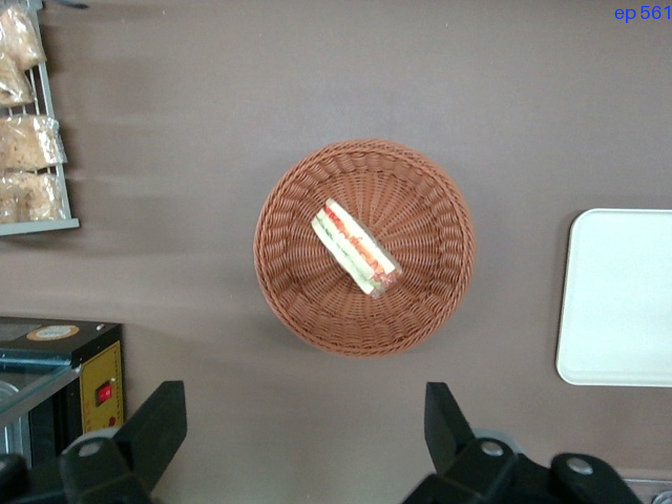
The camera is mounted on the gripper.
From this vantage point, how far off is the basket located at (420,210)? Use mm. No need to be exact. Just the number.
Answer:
572
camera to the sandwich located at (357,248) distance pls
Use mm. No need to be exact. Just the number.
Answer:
497
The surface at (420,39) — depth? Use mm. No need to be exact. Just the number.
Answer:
549
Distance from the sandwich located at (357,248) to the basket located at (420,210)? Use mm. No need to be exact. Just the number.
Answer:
130
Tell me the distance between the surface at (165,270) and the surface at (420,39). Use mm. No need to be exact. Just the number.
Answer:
491
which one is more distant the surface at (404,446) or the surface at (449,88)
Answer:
surface at (404,446)
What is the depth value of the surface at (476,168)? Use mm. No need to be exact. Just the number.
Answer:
574
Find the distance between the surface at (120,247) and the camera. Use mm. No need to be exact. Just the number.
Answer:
607
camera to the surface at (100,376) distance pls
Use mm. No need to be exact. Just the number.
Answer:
568
